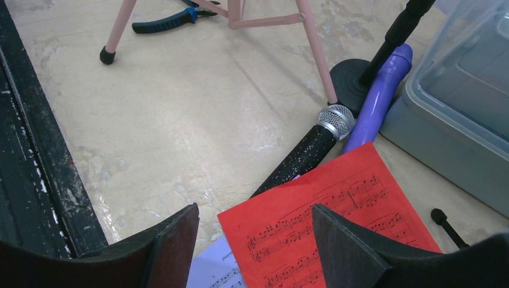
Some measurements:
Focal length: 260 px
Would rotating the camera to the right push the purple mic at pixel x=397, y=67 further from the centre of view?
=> no
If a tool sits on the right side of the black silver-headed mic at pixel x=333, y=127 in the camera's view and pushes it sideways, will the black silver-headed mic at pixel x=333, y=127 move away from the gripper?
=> no
